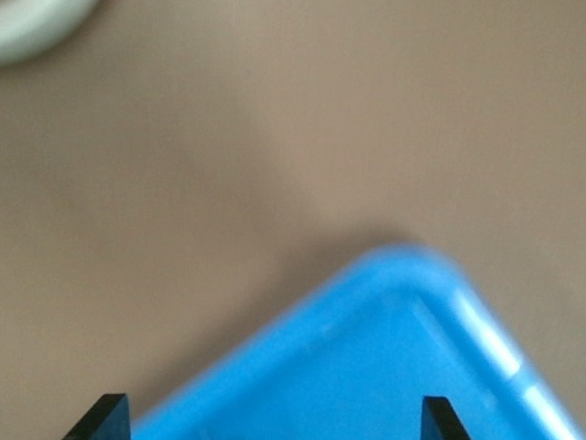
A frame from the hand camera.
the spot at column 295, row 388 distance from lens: 0.260 m
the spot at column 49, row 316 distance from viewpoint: 0.275 m
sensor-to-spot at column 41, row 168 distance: 0.272 m
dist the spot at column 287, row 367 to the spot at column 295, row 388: 0.012 m
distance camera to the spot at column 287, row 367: 0.260 m
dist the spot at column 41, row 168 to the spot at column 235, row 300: 0.127 m
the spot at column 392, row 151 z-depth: 0.254 m
